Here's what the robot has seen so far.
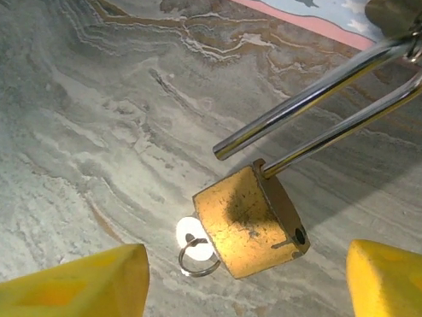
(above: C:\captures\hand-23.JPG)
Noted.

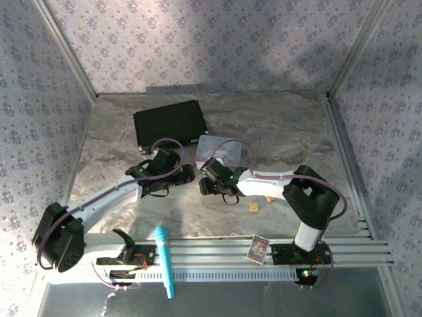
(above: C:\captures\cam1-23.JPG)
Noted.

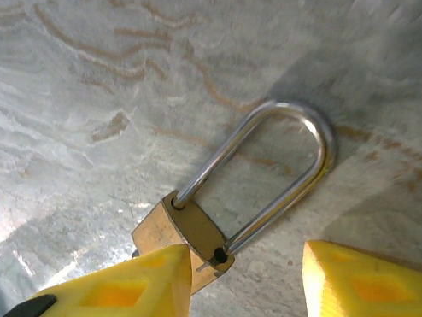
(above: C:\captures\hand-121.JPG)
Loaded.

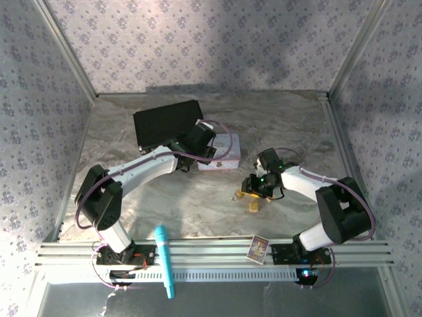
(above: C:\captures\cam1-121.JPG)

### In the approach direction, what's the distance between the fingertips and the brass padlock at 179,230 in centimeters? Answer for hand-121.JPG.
1.0 centimetres

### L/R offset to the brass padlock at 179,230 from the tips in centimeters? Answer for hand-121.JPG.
2.1 centimetres to the left

